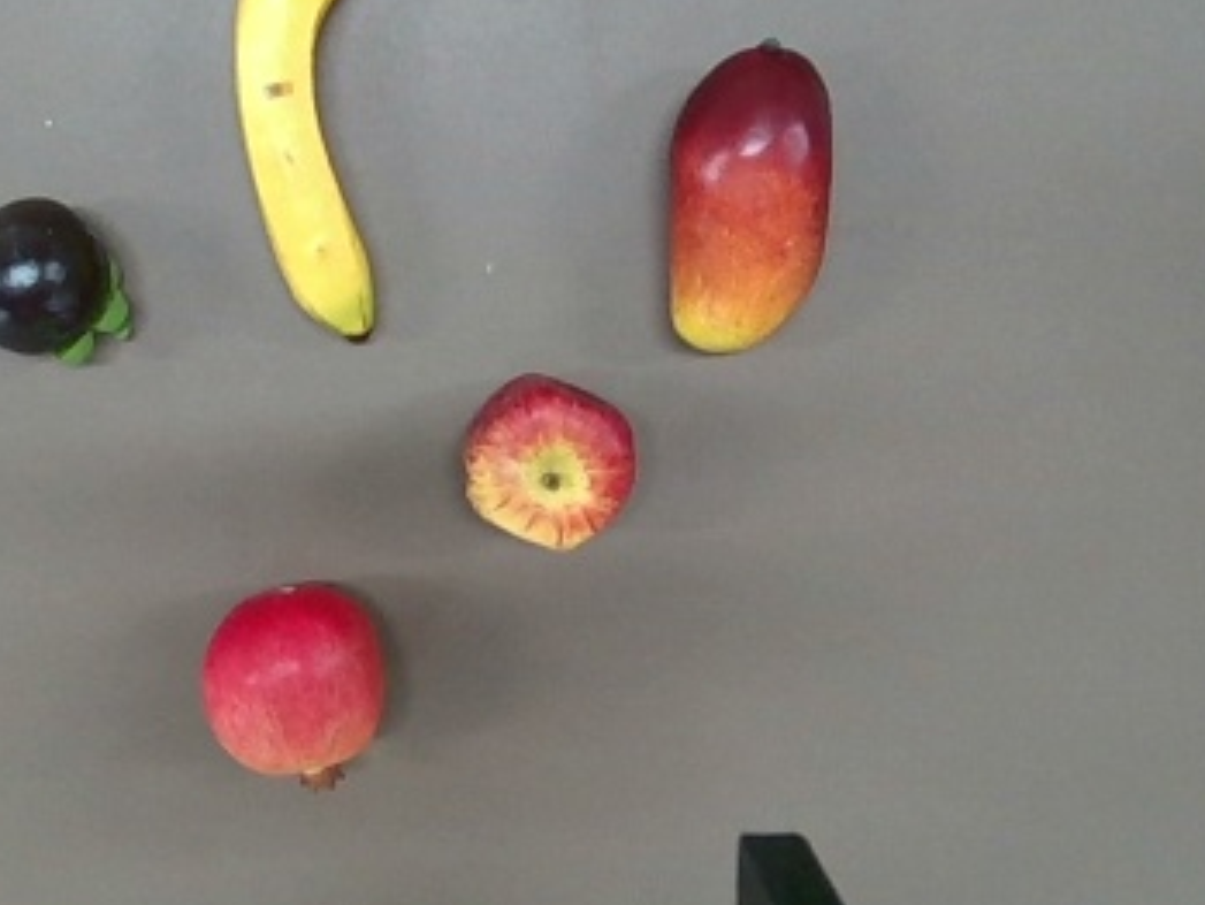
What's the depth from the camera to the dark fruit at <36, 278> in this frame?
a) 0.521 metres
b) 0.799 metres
a)
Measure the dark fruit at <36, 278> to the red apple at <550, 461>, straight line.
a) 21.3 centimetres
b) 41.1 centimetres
a)
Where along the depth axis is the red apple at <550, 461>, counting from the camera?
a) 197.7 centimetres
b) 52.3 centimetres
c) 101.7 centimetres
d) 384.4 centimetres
b)
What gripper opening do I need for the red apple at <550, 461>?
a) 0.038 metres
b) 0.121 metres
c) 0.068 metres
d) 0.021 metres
c)
